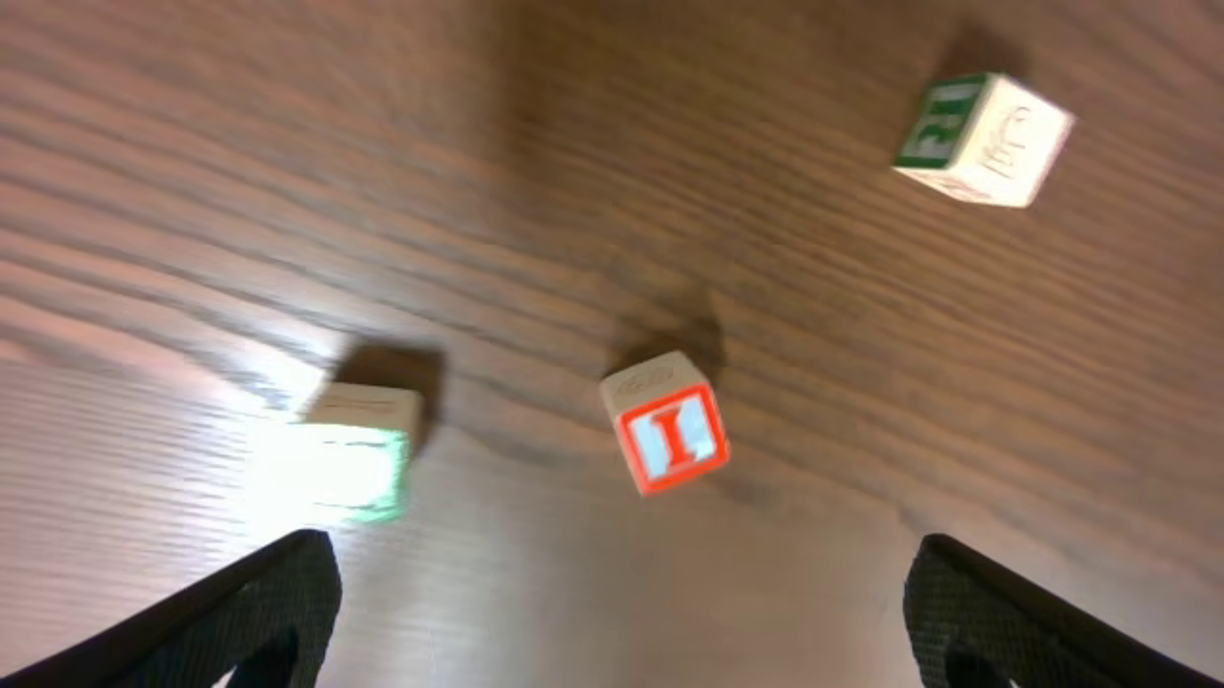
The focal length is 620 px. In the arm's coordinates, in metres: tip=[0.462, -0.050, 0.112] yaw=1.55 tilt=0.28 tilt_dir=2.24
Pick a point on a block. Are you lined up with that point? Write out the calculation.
Block: pixel (983, 144)
Going straight down, the gripper lands at: (536, 351)
Offset right in the image ≈ 0.130 m
Offset up in the image ≈ 0.066 m
Image right, in the arm's axes = (cos(yaw), sin(yaw)) = (cos(1.55), sin(1.55)) = (0.021, 1.000)
Image up, in the arm's axes = (-sin(yaw), cos(yaw)) = (-1.000, 0.021)
Move = offset right × image right + offset up × image up = 0.130 × (0.021, 1.000) + 0.066 × (-1.000, 0.021) = (-0.063, 0.131) m
New position = tip + move = (0.462, -0.050) + (-0.063, 0.131) = (0.399, 0.081) m
Length of the move = √((-0.063)² + 0.131²) = 0.145 m
Lined up (within 0.02 m)? 0.145 ≥ 0.02, so no
